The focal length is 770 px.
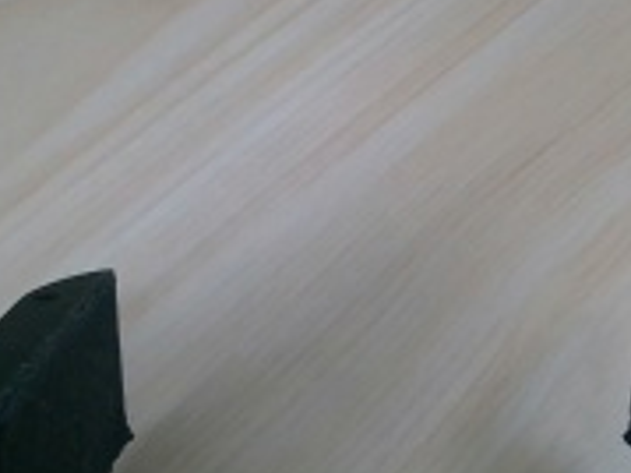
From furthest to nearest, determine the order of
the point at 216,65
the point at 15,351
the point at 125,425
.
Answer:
the point at 216,65 > the point at 125,425 > the point at 15,351

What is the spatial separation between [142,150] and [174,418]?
51mm

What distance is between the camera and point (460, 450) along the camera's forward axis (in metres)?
0.115

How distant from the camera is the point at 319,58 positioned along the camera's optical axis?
156 millimetres

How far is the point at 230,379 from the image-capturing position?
0.117 metres

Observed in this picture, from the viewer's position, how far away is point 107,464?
0.322 ft

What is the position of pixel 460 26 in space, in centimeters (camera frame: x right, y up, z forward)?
(3.1, 4.5, 16.5)

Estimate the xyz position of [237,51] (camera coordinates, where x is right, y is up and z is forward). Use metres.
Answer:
(-0.016, 0.037, 0.155)

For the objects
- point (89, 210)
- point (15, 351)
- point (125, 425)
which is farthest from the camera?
point (89, 210)

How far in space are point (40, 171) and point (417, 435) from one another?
79mm

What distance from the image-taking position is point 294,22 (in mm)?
161

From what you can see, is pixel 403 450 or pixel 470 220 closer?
pixel 403 450

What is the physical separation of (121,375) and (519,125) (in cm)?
9.1

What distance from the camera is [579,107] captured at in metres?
0.156

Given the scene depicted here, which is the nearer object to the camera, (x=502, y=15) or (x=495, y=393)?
(x=495, y=393)

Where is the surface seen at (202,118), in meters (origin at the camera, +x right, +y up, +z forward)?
(-0.021, 0.022, 0.145)

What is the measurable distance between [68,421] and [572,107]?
0.119 m

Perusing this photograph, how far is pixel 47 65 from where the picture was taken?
14.8 centimetres

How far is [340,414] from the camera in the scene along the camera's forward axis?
0.116 metres

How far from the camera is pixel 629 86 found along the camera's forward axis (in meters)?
0.160

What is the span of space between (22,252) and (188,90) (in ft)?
0.147

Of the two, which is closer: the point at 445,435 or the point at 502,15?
the point at 445,435
